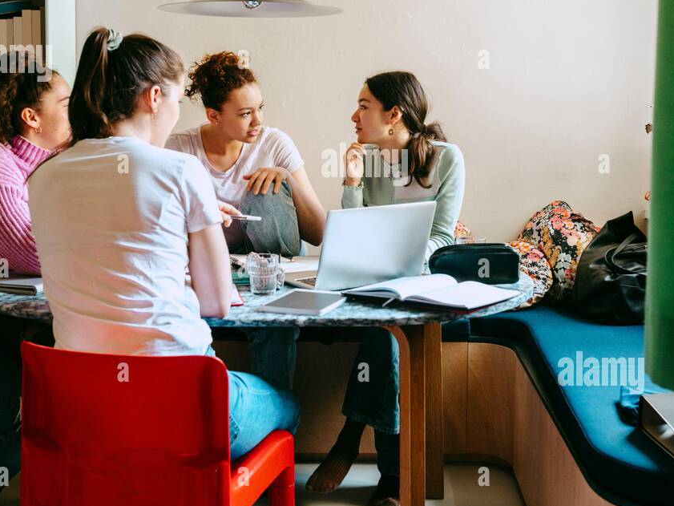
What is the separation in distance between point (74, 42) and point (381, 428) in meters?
2.19

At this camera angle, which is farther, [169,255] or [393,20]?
[393,20]

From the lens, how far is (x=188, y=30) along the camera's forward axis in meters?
3.86

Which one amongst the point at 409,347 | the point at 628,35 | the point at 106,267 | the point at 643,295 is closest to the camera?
the point at 106,267

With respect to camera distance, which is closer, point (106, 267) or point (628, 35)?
point (106, 267)

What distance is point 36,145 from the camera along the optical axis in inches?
103

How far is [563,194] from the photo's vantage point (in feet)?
12.5

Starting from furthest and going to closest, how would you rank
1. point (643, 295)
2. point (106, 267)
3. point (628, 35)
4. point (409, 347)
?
point (628, 35), point (643, 295), point (409, 347), point (106, 267)

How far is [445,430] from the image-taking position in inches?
123

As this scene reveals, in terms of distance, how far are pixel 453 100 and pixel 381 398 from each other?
1549 millimetres

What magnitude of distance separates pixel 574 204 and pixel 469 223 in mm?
451

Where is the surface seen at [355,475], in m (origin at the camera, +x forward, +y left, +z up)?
(2.96, -0.06, -0.71)

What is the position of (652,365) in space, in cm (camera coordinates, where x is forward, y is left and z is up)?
(108, -38, -13)

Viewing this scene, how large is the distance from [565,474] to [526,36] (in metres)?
2.10

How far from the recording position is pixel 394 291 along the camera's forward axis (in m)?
2.13

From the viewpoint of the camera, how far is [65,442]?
169 cm

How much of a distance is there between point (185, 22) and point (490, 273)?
207 cm

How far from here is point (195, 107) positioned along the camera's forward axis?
12.7 ft

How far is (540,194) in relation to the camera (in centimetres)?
382

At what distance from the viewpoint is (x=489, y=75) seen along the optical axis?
377 cm

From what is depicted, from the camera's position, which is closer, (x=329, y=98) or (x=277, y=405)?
(x=277, y=405)

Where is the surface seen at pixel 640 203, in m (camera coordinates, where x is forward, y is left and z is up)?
(3.75, -1.28, 0.21)

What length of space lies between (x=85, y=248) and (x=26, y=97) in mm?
1012
